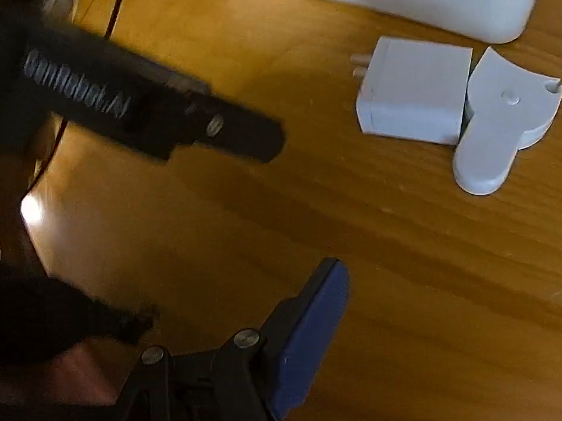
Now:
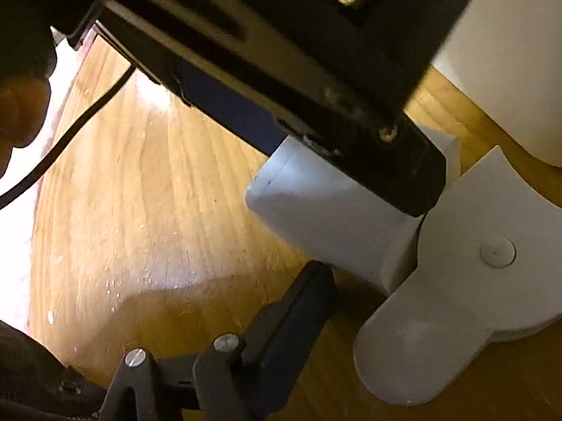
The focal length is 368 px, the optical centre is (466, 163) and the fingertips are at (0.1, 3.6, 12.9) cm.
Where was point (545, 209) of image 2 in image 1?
[525, 74]
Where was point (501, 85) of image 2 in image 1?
[454, 10]
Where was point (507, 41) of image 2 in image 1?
out of view
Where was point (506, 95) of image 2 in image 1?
[459, 14]
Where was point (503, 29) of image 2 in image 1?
out of view
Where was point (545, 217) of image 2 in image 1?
[526, 78]
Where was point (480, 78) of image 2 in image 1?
[426, 10]
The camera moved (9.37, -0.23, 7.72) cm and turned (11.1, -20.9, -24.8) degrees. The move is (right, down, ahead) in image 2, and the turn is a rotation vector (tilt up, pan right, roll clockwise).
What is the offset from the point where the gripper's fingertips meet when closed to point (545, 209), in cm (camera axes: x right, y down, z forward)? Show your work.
In image 1: (525, 74)
Lens distortion: small
With the camera's turn undone = (525, 74) rotated by (-11.1, 20.9, 24.8) degrees = (694, 206)
Disparity in x = 694 - 545 = 149 px
Pixels from centre = 694 - 466 = 228 px
Depth = (focal length * move right - pixels from centre * move ahead) / disparity = (368 * 9.37 - 228 * 7.72) / 149 = (3448.16 - 1760.16) / 149 = 1688 / 149 = 11.3 cm
Right of the camera = (x - centre x) * depth / focal length = (545 - 466) * 11.3 / 368 = 2.4 cm
Down from the camera = (y - centre y) * depth / focal length = (209 - 163) * 11.3 / 368 = 1.4 cm
From the fingertips = (right, down, depth) - fingertips = (2.4, 1.4, 11.3) - (0.1, 3.6, 12.9) = (2.3, -2.2, -1.6) cm
Between the fingers? no
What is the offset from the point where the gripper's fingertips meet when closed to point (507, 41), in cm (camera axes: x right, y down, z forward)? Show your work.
In image 1: out of view, so can't triangulate
Depth by eye ≈ 11.4 cm
Right of the camera ≈ 1.3 cm
Down from the camera ≈ -4.0 cm
From the fingertips = (right, down, depth) - fingertips = (1.3, -4.0, 11.4) - (0.1, 3.6, 12.9) = (1.2, -7.6, -1.5) cm
Between the fingers? no
